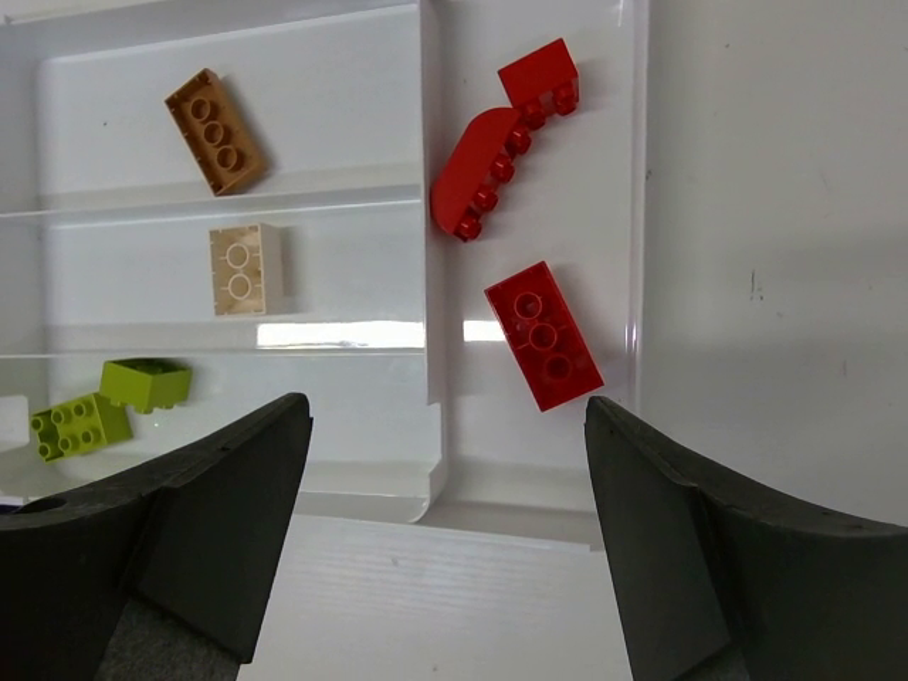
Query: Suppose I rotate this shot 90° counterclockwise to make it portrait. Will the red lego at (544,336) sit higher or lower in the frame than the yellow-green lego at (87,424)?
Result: Higher
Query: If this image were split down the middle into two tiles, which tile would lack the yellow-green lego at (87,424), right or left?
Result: Right
